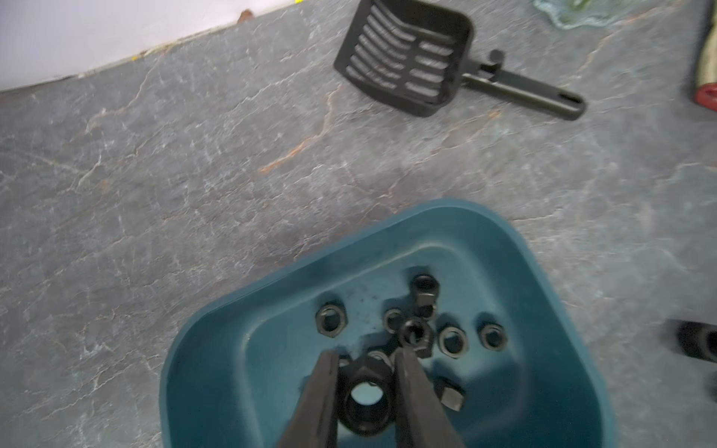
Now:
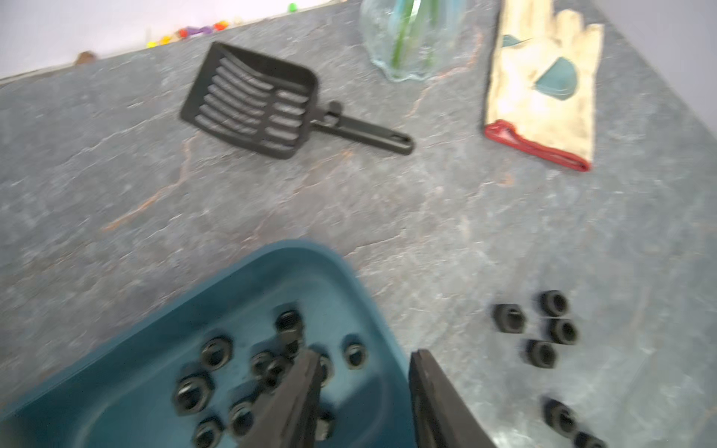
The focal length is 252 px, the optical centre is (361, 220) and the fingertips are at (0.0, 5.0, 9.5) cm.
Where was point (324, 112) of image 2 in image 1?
[478, 65]
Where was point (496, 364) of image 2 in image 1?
[675, 392]
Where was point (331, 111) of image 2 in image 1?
[485, 64]
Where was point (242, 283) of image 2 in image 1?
[390, 237]
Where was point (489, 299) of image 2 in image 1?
[673, 311]
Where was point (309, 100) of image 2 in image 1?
[455, 52]
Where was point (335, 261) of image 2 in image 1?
[505, 230]
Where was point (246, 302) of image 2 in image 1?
[382, 257]
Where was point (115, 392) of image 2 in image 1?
[268, 312]
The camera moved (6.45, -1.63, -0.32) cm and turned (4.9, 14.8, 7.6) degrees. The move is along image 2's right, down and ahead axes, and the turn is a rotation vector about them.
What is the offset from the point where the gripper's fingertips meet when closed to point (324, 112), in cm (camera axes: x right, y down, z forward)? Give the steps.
In image 1: (478, 65)
Lens distortion: small
With the camera's turn undone = (478, 65) rotated by (-4.9, -14.8, -7.6) degrees = (385, 94)
Disparity in x = 385 - 324 = 61 px
Pixels from centre = 385 - 361 = 24 px
Depth = (focal length * move right - pixels from centre * move ahead) / disparity = (252 * 6.45 - 24 * (-0.32)) / 61 = (1625.4 - (-7.68)) / 61 = 1633.08 / 61 = 26.8 cm
Right of the camera ~ -3.9 cm
Down from the camera ~ -10.7 cm
From the fingertips = (right, down, depth) - fingertips = (-3.9, -10.7, 26.8) - (0.0, 5.0, 9.5) = (-3.9, -15.7, 17.3) cm
Would closing now pinch that exact spot? no
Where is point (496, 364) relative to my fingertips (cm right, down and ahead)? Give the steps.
In image 1: (675, 392)
Lens distortion: small
With the camera's turn undone = (675, 392) rotated by (-4.9, -14.8, -7.6) degrees = (572, 347)
Disparity in x = 572 - 496 = 76 px
Pixels from centre = 572 - 361 = 211 px
Depth = (focal length * move right - pixels from centre * move ahead) / disparity = (252 * 6.45 - 211 * (-0.32)) / 76 = (1625.4 - (-67.52)) / 76 = 1692.92 / 76 = 22.3 cm
Right of the camera ~ 12.0 cm
Down from the camera ~ 11.9 cm
From the fingertips = (right, down, depth) - fingertips = (12.0, 11.9, 22.3) - (0.0, 5.0, 9.5) = (12.0, 6.9, 12.8) cm
Would closing now pinch that exact spot? no
